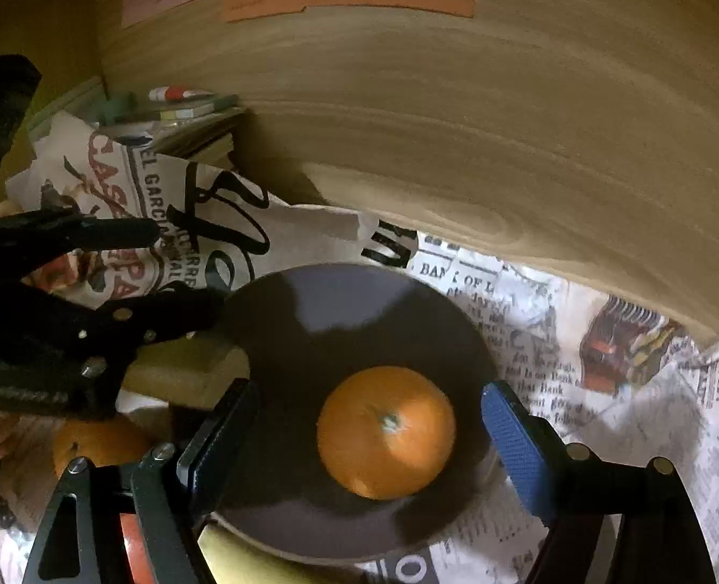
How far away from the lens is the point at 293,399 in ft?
0.60

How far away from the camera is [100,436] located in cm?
11.5

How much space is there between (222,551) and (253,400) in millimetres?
78

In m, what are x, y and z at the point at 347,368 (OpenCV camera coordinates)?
(-0.008, 0.047, 0.200)

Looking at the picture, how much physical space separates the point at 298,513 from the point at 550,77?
0.917 feet

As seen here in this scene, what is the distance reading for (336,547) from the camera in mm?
117

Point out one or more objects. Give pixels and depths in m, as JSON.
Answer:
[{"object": "plate", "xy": [325, 315], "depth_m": 0.226}, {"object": "orange", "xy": [386, 431], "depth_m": 0.128}]

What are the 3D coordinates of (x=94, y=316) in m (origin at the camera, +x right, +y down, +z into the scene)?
(-0.088, 0.007, 0.084)

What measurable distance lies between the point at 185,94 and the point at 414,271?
274 millimetres

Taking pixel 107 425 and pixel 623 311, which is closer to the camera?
pixel 107 425

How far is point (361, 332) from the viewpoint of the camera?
21.9 cm

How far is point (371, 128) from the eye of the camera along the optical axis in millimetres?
227

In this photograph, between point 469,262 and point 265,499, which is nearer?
point 265,499

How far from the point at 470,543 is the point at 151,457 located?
0.16 metres

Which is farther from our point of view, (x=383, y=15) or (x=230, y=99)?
(x=230, y=99)

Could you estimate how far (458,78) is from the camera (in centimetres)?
17.4

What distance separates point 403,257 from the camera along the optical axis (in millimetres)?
268

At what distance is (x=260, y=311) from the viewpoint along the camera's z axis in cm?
22.1
